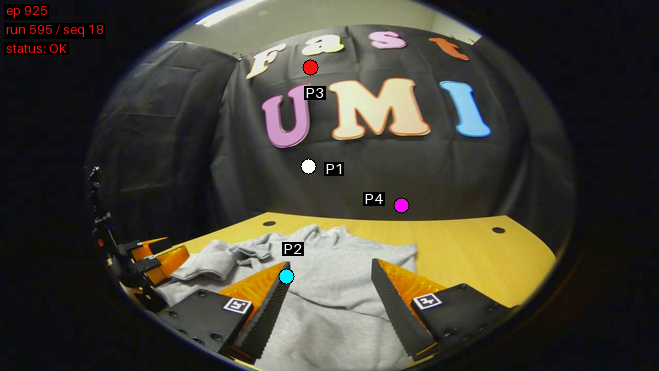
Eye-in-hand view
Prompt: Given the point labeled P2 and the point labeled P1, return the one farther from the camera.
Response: the point labeled P1

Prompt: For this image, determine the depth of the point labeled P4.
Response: about 601 millimeters

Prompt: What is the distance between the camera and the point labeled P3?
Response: about 603 millimeters

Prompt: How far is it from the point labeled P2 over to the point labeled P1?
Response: about 617 millimeters

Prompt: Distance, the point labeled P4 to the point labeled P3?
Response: about 848 millimeters

